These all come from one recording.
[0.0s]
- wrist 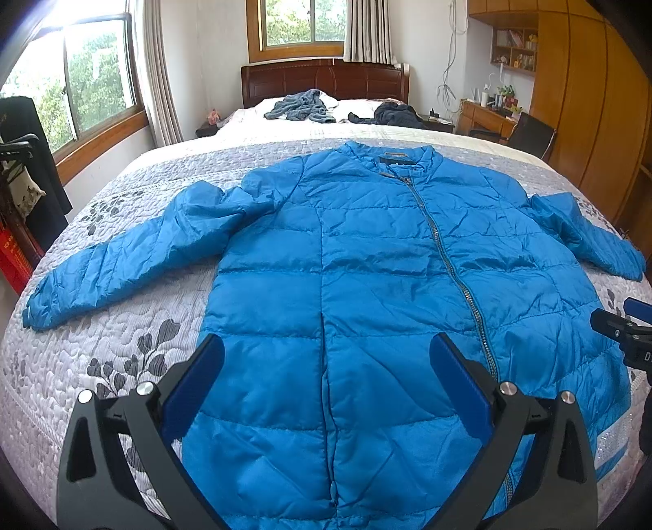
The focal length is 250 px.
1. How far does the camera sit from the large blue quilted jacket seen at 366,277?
21.4 centimetres
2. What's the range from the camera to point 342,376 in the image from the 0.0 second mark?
15.4 centimetres
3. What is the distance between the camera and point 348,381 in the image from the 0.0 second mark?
15.2 centimetres
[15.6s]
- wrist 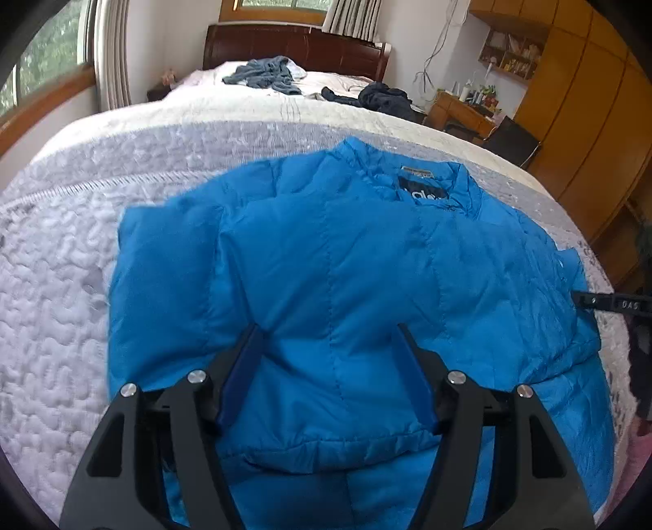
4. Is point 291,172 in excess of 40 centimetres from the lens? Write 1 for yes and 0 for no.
0
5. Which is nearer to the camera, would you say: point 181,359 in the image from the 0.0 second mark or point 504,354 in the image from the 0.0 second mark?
point 504,354 in the image from the 0.0 second mark
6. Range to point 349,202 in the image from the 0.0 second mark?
31.1 centimetres
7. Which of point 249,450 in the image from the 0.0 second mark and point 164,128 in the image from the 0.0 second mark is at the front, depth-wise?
point 249,450 in the image from the 0.0 second mark
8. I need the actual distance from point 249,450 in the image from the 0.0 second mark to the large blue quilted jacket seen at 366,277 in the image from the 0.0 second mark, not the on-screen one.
16.4 centimetres
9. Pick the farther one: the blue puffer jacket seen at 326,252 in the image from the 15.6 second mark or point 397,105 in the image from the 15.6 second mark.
point 397,105 in the image from the 15.6 second mark
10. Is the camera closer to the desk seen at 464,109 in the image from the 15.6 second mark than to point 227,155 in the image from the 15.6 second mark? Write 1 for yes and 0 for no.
0
